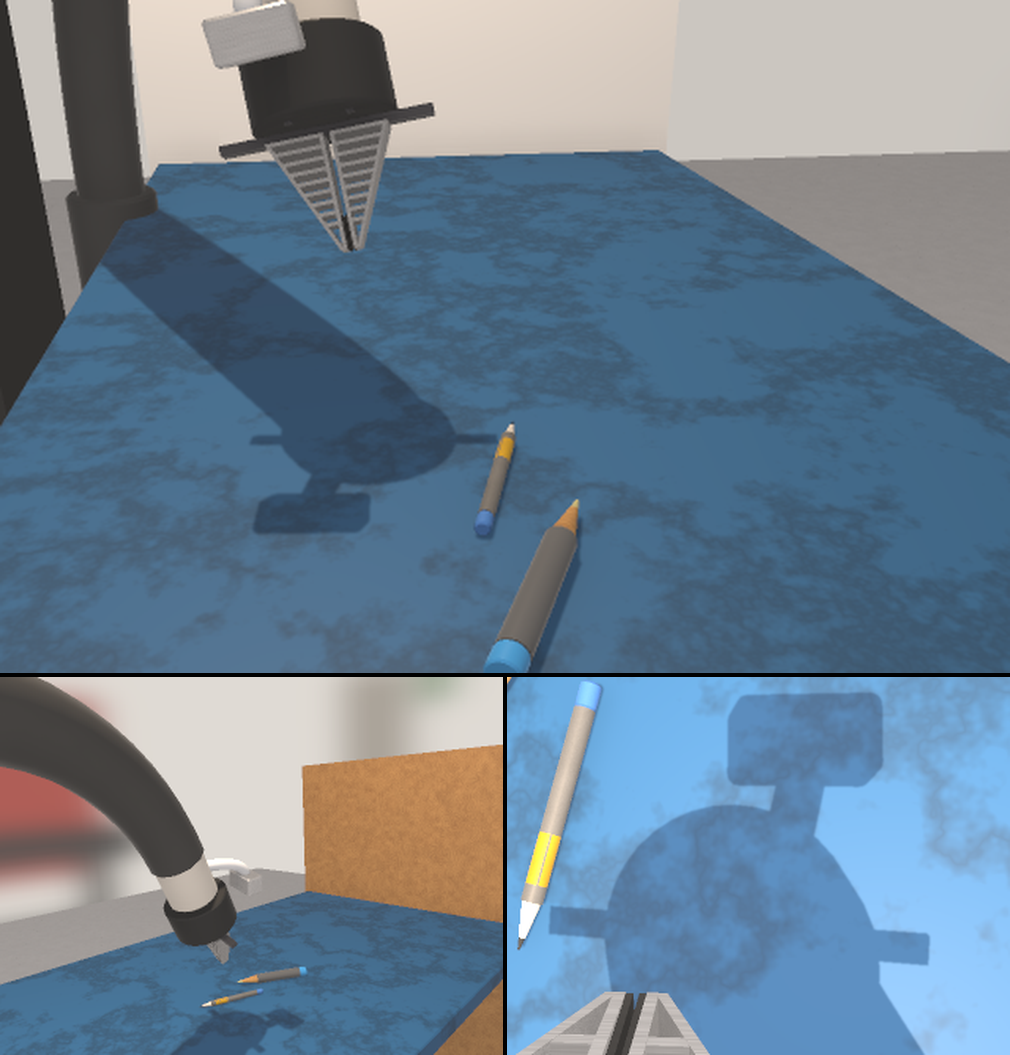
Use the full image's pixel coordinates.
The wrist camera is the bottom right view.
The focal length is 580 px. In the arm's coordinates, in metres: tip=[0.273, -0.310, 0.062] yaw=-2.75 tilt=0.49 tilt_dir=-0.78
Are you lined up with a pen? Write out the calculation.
Pen: at (558, 806)
Where the gripper would land: (745, 975)
Gap right in the picture ≈ -0.076 m
Gap up in the picture ≈ 0.065 m
Picture right, in the arm's axes = (cos(yaw), sin(yaw)) = (cos(-2.75), sin(-2.75)) = (-0.924, -0.382)
Picture up, in the arm's axes = (-sin(yaw), cos(yaw)) = (0.382, -0.924)
Move = gap right × picture right + gap up × picture up = -0.076 × (-0.924, -0.382) + 0.065 × (0.382, -0.924) = (0.095, -0.031) m
New position = tip + move = (0.273, -0.310) + (0.095, -0.031) = (0.368, -0.341) m
Length of the move = √(0.095² + (-0.031)²) = 0.100 m
Lined up (within 0.02 m)? 0.100 ≥ 0.02, so no
